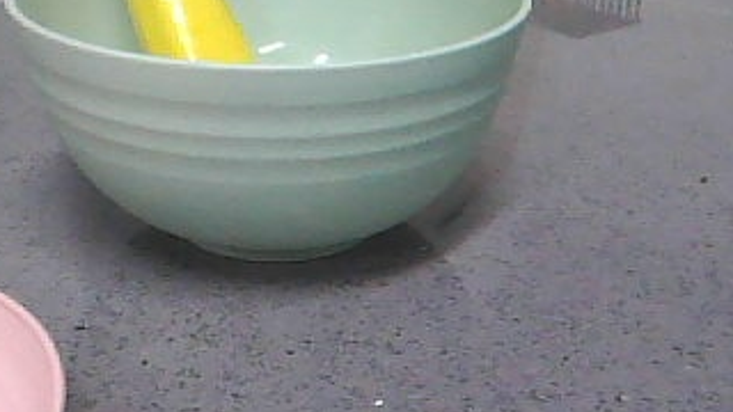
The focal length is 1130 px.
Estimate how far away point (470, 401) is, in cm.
36.1
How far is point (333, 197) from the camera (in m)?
0.383
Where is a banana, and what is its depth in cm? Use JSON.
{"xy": [179, 12], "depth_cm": 45.5}
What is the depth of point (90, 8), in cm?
47.0
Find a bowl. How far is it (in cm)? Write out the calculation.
Pixel: (292, 154)
Edges: (42, 97), (498, 97)
Apparent size = 498 - 42 = 456 px
Real size: about 15.8 cm
Depth = focal length * real size / apparent size = 1130 * 15.8 / 456 = 39.2 cm
